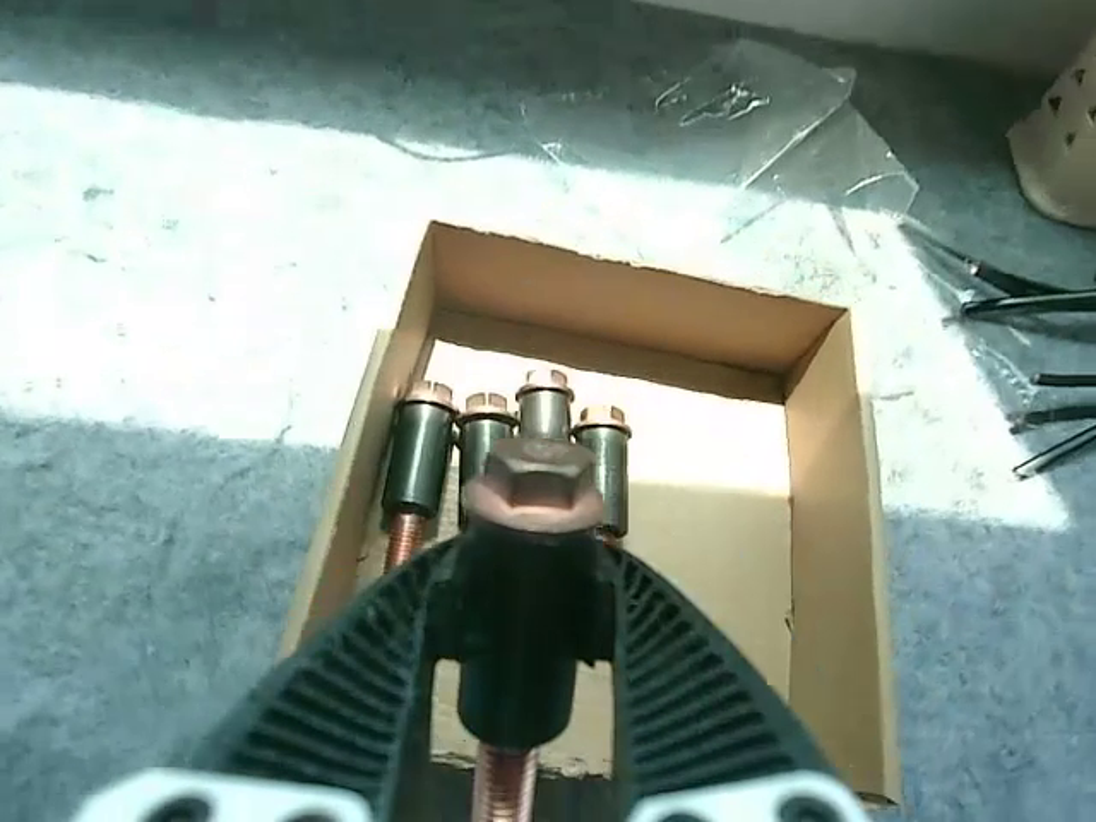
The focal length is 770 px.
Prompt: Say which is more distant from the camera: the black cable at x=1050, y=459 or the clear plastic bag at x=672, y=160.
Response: The clear plastic bag is more distant.

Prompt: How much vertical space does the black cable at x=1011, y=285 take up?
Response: I'd say 2.6 cm.

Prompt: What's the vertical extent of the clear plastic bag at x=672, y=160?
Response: It stands 3.7 cm high.

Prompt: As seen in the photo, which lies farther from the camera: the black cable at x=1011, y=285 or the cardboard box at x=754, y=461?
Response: The black cable is the more distant one.

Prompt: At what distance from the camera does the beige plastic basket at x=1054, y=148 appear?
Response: Estimated at 37.2 cm.

